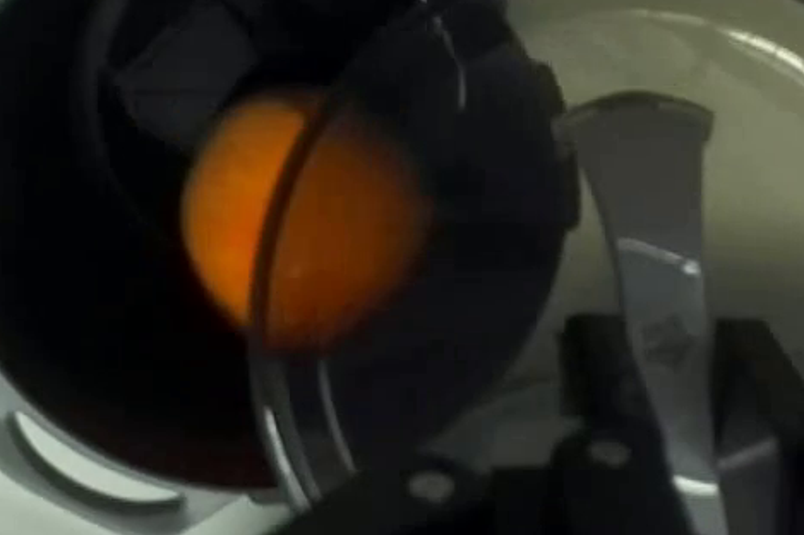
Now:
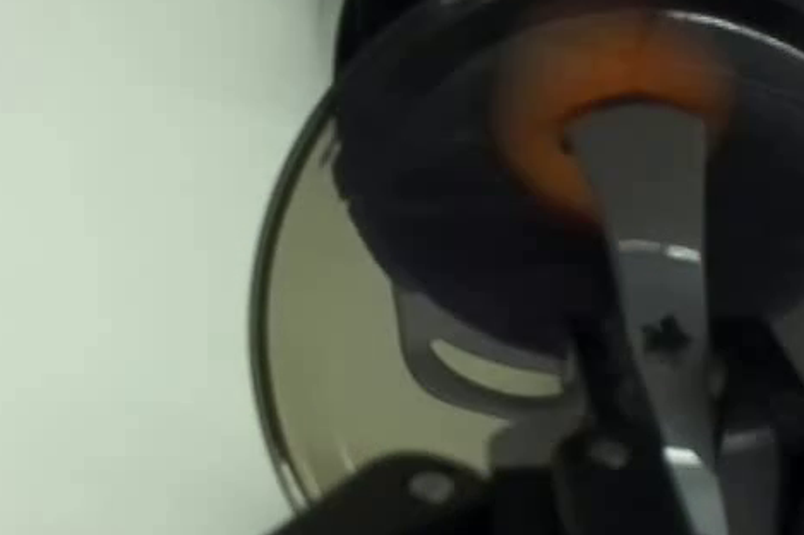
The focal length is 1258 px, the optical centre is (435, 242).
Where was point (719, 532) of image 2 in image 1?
on the gripper
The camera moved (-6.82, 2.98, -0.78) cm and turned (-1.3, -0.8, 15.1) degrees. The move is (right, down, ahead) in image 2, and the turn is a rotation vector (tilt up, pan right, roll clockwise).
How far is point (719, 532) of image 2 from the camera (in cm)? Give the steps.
Same point in image 1: it moves with the camera, so can't triangulate
Depth ≈ 15.0 cm
